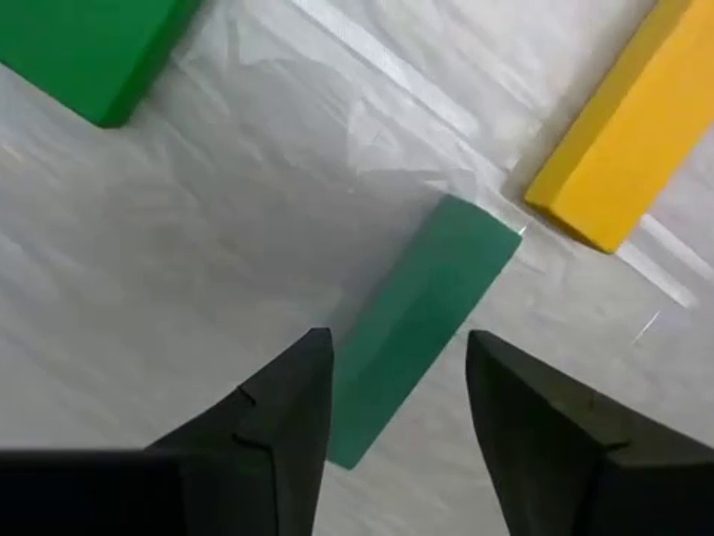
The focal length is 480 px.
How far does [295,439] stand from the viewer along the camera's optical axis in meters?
0.067

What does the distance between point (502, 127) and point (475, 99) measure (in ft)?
0.035

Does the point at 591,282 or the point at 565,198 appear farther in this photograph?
the point at 591,282

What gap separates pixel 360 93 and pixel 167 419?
10.5 centimetres

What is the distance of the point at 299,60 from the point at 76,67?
48 millimetres

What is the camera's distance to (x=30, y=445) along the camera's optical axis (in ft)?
0.448

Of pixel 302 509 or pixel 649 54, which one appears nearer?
pixel 302 509

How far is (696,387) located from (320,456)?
142 mm

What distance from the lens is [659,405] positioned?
0.527ft

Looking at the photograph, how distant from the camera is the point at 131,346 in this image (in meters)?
0.132

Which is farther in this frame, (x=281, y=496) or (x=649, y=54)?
(x=649, y=54)

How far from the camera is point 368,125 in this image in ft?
0.405

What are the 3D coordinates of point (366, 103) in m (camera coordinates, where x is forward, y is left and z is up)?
(0.122, -0.002, 0.042)

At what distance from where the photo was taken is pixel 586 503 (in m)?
0.065

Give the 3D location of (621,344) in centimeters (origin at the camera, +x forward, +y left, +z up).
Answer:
(15.2, -8.4, -2.4)

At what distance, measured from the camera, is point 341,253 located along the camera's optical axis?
0.132 metres

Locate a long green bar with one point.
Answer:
(418, 319)

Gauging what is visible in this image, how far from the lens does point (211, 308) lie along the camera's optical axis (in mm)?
132
